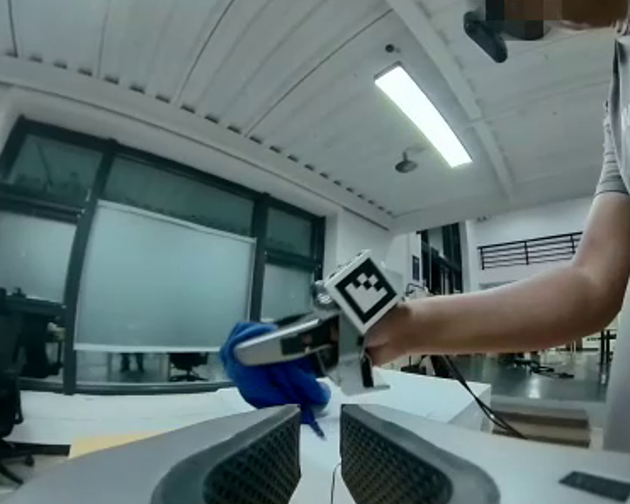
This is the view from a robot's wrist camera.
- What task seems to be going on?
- Handling a blue cloth-like item
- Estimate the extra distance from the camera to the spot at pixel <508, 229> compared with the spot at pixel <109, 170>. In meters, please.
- 4.94 metres.
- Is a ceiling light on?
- Yes, it's on
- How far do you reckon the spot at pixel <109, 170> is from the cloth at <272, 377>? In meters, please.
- 2.84 metres.
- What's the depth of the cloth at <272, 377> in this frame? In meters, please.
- 0.28 metres.
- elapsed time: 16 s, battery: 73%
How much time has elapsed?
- 16 s
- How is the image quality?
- The scene is lit well enough to see, but the picture is somewhat soft and has wide-angle distortion.
